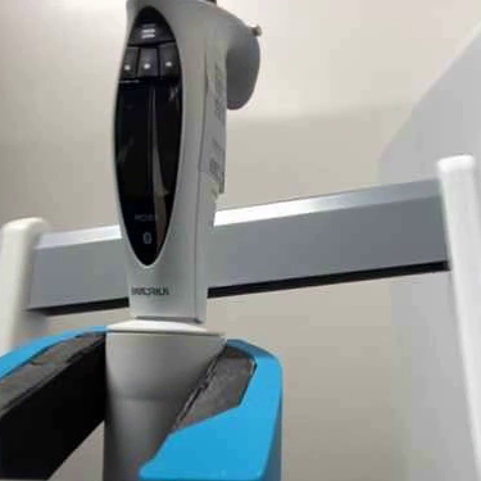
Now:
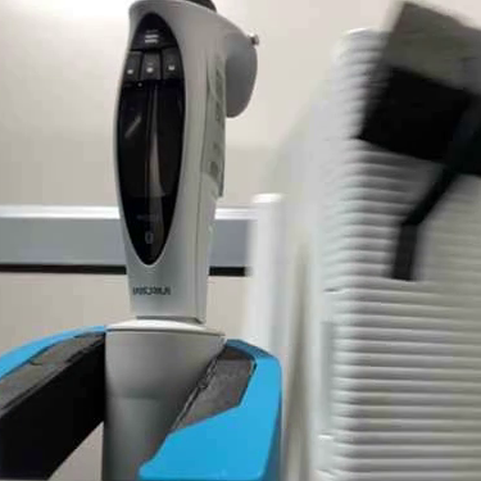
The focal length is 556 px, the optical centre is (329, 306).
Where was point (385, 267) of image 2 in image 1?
out of view
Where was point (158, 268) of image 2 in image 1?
moved
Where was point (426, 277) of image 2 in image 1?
out of view
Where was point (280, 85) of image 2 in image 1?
[358, 41]
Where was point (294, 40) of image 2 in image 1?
out of view
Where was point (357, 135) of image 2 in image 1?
out of view
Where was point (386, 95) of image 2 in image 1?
out of view
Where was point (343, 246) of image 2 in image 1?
out of view
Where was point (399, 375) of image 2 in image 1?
out of view
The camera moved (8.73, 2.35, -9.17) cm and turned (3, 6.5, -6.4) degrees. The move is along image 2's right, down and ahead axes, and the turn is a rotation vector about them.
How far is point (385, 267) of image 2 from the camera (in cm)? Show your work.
In image 1: out of view, so can't triangulate
Depth by eye ~ 32.6 cm
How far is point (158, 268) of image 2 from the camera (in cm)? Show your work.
In image 1: it moved, so can't triangulate
Depth by eye ~ 12.2 cm
